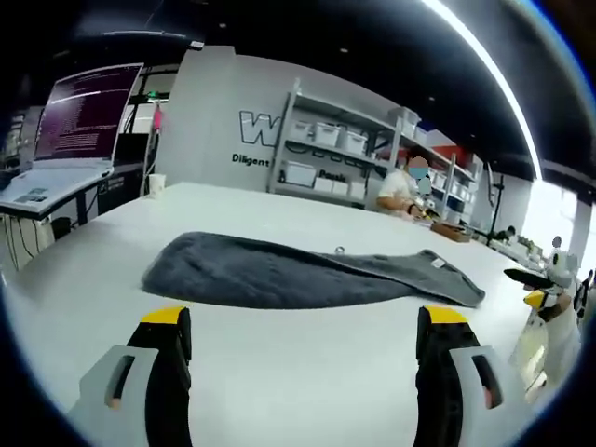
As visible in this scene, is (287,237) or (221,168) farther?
(221,168)

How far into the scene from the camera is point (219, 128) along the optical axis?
7.631ft

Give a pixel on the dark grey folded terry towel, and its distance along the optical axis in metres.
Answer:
(279,270), 0.321 metres

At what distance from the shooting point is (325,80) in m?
2.50

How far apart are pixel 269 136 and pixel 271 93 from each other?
670 mm

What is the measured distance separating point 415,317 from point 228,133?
2.82 meters

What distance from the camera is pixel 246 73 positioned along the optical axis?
2.16 m

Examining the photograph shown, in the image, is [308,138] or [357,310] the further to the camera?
[308,138]

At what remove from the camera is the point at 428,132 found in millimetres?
3331

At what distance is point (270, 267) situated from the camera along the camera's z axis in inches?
12.76

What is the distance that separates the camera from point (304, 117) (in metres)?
2.59

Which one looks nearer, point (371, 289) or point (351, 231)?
point (371, 289)

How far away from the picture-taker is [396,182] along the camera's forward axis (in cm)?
151.2

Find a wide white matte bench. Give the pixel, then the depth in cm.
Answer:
(279, 373), 14.5 cm

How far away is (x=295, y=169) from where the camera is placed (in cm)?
241.6

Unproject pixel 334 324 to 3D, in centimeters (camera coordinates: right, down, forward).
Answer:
(4.2, 13.1, 23.1)

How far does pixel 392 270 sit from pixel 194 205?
0.63 m

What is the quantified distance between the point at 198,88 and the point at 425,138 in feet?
11.65

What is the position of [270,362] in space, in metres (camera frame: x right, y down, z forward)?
(-0.031, 0.136, 0.156)
